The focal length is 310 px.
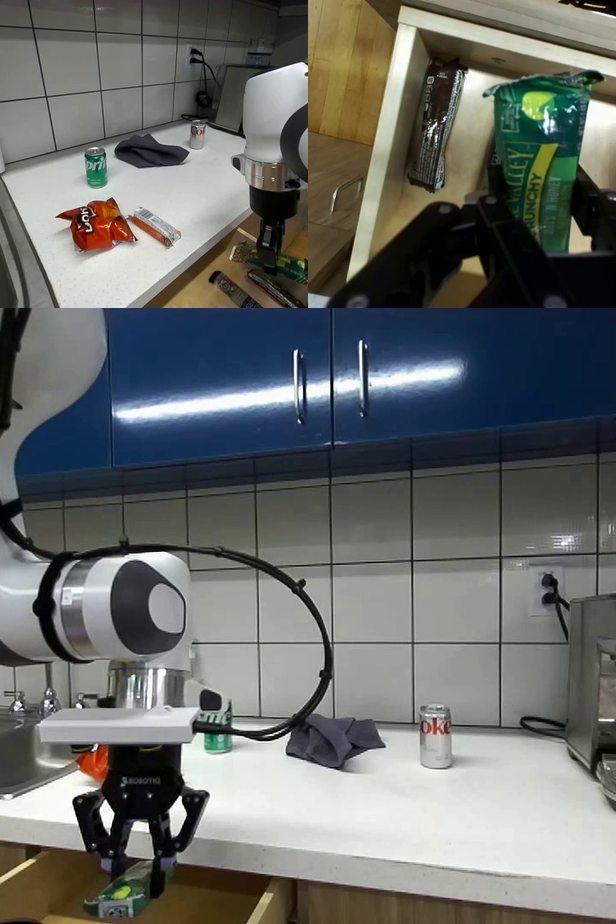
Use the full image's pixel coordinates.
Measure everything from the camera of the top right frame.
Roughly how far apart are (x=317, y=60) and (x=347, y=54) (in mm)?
99

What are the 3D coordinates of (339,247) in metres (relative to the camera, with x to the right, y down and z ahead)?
(-0.128, 0.099, 0.336)

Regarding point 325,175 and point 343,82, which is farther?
point 343,82

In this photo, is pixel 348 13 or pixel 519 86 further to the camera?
pixel 348 13

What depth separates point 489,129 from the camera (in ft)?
1.058

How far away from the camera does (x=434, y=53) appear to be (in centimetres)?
29.4

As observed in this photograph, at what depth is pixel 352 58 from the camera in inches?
40.65

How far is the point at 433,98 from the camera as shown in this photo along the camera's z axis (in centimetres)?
29.8

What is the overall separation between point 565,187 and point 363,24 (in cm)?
104.2

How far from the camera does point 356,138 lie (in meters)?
1.051

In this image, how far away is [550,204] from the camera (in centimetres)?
15.2

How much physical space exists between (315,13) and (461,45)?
983 millimetres

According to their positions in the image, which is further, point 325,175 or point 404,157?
point 325,175

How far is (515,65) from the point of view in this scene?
0.908ft

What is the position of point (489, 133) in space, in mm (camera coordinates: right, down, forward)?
(28, -21, 323)

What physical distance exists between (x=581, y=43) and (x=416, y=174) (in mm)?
182

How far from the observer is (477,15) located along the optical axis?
20.7 centimetres
